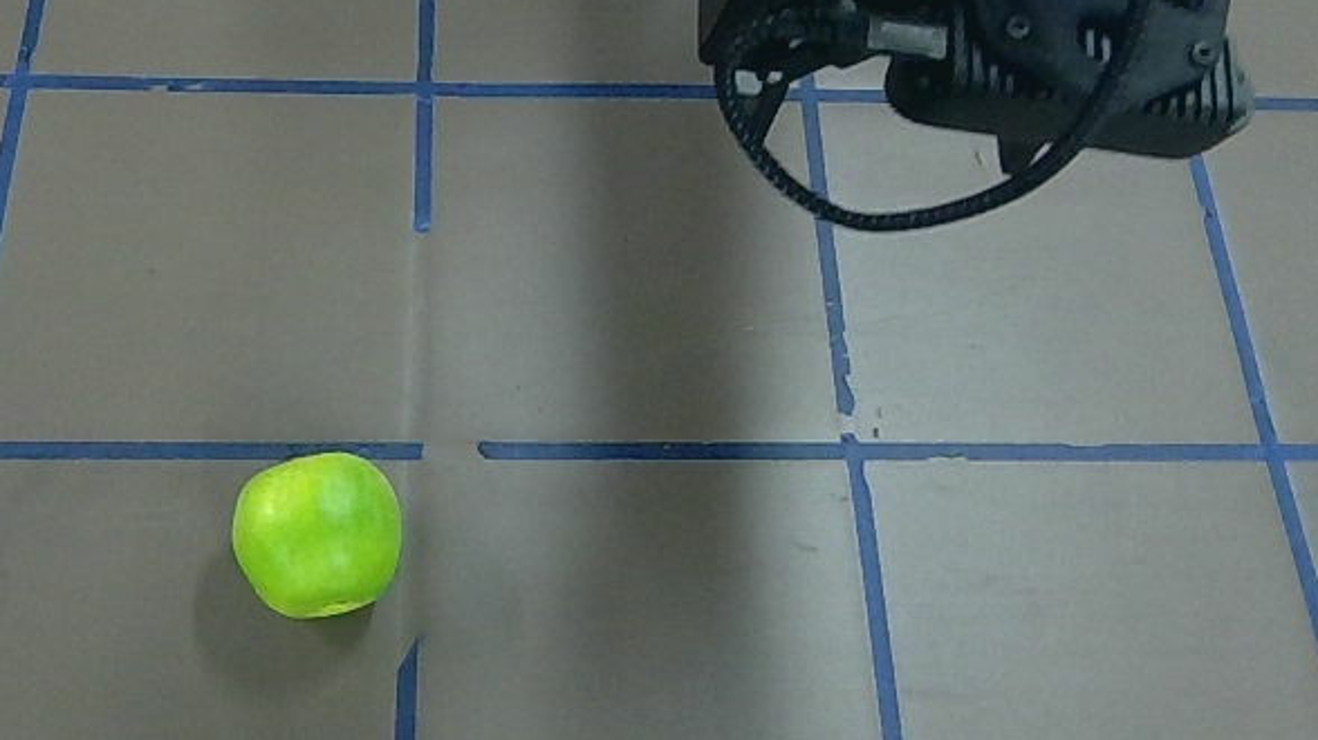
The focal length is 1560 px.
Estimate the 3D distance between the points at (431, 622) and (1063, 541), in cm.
34.3
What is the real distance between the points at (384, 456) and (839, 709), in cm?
27.2
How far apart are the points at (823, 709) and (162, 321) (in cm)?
41.7
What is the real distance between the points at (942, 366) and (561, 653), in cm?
27.6
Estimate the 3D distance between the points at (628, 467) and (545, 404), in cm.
6.0
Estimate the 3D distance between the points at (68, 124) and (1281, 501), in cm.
73.1
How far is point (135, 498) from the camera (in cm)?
83.2
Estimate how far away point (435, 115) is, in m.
0.957
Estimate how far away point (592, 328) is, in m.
0.896
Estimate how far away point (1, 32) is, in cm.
98.2
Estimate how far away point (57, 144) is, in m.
0.936
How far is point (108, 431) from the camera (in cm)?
85.1
